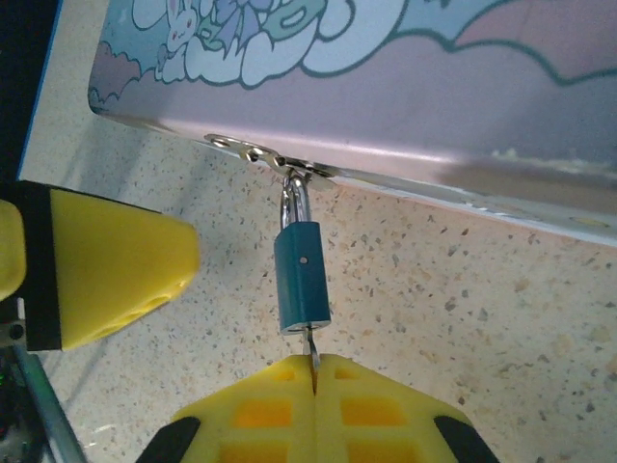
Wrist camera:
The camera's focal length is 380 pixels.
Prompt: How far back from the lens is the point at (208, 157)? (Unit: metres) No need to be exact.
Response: Approximately 0.22 metres

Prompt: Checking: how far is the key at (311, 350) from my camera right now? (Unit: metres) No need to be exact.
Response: Approximately 0.09 metres

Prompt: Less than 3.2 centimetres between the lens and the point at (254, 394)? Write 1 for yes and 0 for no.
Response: 0

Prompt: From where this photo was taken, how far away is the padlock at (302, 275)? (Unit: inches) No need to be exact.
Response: Approximately 3 inches

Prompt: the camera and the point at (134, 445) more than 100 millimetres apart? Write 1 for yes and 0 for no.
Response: 1

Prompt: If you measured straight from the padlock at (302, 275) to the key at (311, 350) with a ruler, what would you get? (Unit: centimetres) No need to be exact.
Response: Approximately 2 centimetres

